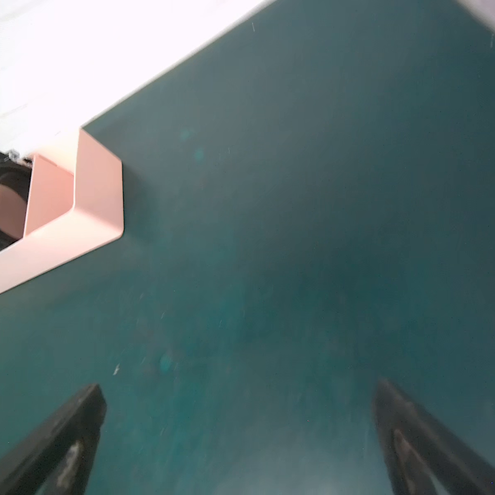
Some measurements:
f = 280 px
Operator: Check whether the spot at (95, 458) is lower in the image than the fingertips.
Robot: yes
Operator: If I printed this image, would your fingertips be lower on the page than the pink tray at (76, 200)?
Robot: yes
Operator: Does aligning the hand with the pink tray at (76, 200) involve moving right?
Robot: no
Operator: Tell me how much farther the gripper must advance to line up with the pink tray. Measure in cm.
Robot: 22
